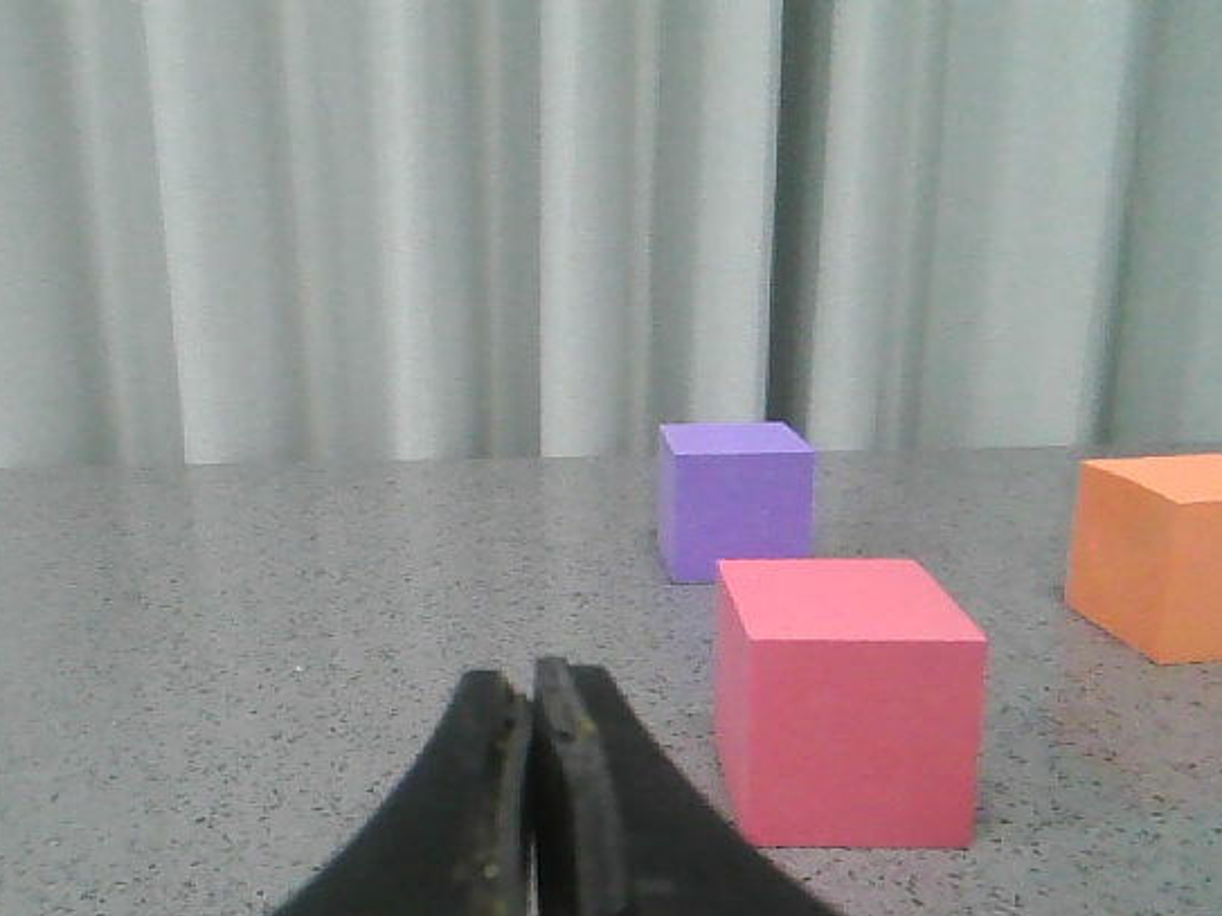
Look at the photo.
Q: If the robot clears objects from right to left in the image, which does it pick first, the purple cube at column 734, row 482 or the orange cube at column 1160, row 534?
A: The orange cube.
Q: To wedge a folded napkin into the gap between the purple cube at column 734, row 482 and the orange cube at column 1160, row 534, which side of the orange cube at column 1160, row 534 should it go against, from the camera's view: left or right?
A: Left.
